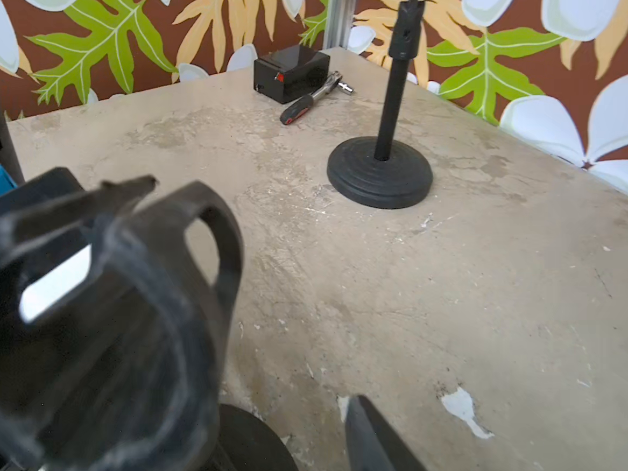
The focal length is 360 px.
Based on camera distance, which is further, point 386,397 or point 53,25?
point 53,25

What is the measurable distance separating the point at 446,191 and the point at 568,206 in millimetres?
116

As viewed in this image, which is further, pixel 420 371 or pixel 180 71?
pixel 180 71

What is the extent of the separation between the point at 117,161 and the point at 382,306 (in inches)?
13.39

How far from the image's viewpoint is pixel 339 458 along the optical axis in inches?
9.38

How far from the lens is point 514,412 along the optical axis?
279 millimetres

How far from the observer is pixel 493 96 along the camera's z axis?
1.922ft

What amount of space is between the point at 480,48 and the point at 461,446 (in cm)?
51.0

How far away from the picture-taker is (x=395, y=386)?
0.276 meters

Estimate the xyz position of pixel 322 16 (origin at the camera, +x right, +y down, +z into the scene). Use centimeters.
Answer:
(1.2, -41.3, 73.3)

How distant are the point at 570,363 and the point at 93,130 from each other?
550mm

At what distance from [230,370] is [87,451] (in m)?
0.228

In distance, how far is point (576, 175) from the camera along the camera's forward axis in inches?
19.13

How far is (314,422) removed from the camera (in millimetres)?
249

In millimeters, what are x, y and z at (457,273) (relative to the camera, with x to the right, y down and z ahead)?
(119, 29, 357)

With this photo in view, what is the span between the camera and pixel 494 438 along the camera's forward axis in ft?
0.872

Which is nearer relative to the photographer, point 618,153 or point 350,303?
point 350,303

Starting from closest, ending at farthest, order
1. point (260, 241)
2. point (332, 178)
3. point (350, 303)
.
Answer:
point (350, 303)
point (260, 241)
point (332, 178)

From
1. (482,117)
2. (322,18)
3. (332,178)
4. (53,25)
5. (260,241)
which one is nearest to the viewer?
(260,241)

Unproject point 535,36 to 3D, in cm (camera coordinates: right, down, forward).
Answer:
(26.9, -23.6, 52.0)

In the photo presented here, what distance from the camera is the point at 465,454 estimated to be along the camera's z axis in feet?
0.838

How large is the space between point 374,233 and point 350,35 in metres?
0.542

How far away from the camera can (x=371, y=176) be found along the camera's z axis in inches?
16.09
